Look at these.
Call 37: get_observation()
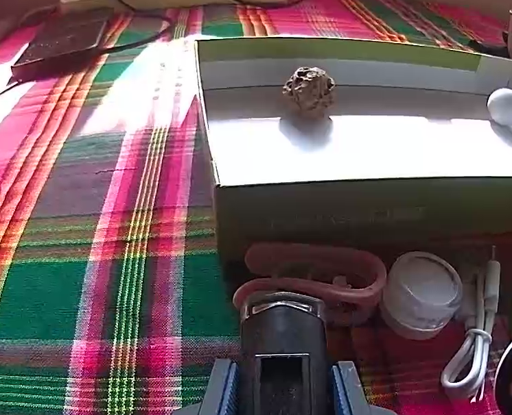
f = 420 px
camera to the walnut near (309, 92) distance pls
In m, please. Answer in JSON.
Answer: {"answer_m": 0.220}
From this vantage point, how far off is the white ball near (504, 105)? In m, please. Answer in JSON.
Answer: {"answer_m": 0.246}
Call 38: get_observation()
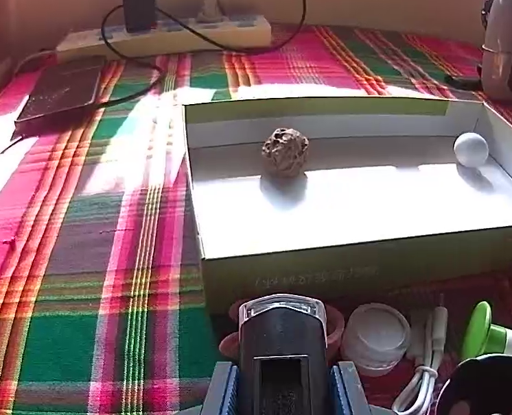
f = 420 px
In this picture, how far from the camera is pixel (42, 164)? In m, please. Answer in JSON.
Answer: {"answer_m": 0.286}
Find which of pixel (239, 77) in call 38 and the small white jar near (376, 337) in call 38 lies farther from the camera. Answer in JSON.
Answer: {"answer": "pixel (239, 77) in call 38"}
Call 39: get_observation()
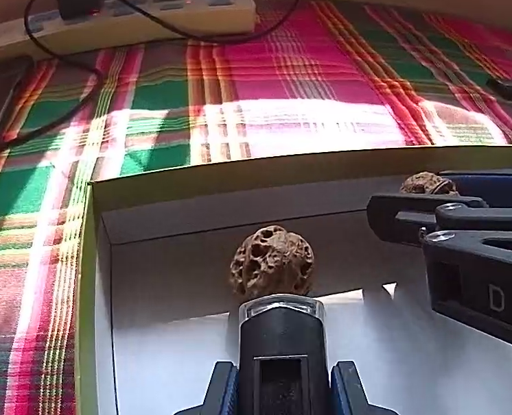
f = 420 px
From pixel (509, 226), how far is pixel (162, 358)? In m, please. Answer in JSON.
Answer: {"answer_m": 0.114}
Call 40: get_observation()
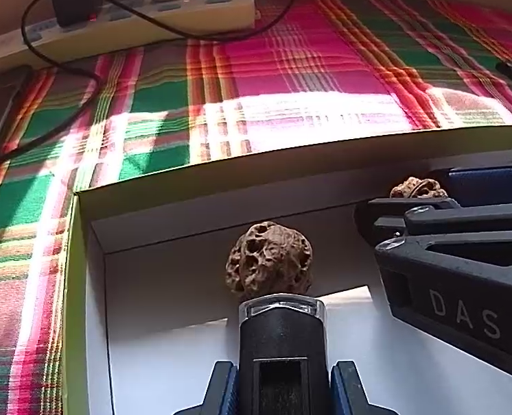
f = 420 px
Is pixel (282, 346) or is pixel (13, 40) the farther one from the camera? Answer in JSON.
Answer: {"answer": "pixel (13, 40)"}
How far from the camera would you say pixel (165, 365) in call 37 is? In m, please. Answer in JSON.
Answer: {"answer_m": 0.127}
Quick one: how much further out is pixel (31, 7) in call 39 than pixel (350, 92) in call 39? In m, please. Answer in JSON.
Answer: {"answer_m": 0.089}
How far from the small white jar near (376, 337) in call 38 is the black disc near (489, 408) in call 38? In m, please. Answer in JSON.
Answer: {"answer_m": 0.055}
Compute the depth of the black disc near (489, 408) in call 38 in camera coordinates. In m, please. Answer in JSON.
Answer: {"answer_m": 0.130}
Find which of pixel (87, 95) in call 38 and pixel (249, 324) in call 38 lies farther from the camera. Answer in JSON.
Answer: {"answer": "pixel (87, 95) in call 38"}
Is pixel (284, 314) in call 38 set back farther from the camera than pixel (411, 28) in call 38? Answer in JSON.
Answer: {"answer": false}
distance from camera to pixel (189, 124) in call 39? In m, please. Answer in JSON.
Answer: {"answer_m": 0.233}
